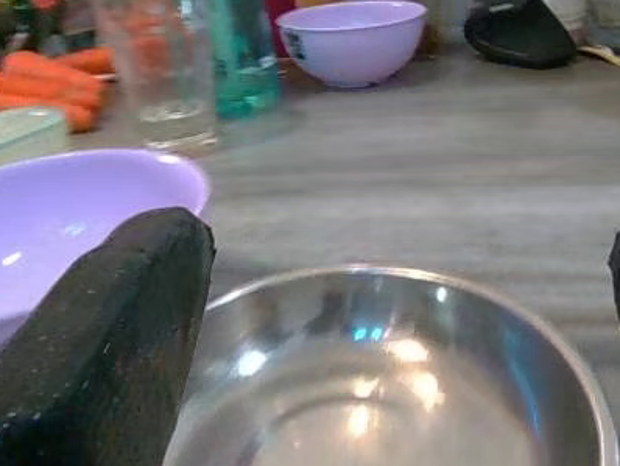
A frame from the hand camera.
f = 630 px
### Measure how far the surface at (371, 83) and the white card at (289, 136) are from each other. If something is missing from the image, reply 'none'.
none

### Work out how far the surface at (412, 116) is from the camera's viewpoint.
47.2 cm

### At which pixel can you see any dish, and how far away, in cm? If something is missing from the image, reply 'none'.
(365, 423), 20.5 cm

